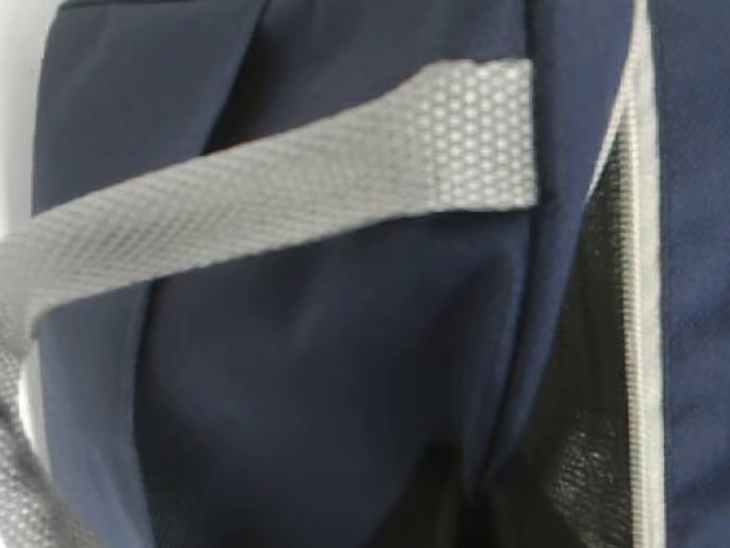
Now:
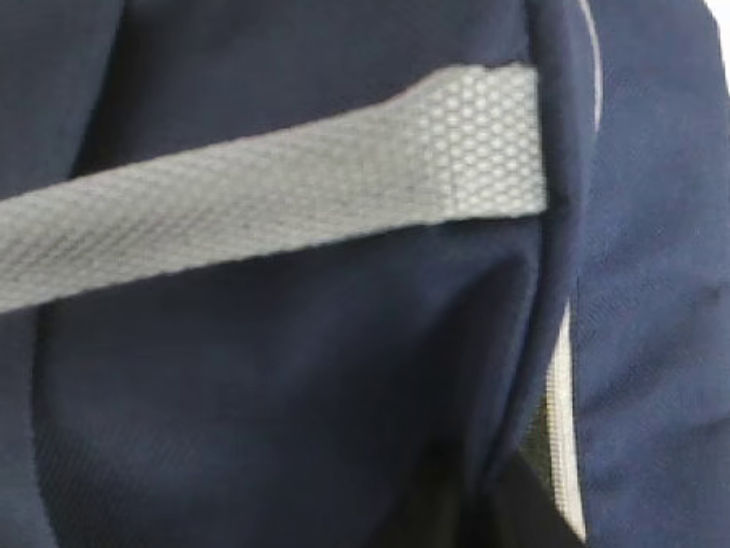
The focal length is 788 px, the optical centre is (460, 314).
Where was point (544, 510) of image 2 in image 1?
on the gripper
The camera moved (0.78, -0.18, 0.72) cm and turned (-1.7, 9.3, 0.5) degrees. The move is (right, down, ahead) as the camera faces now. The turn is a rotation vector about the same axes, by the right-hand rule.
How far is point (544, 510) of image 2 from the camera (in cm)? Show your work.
Match in image 1: it moves with the camera, so can't triangulate
Depth by eye ≈ 9.6 cm
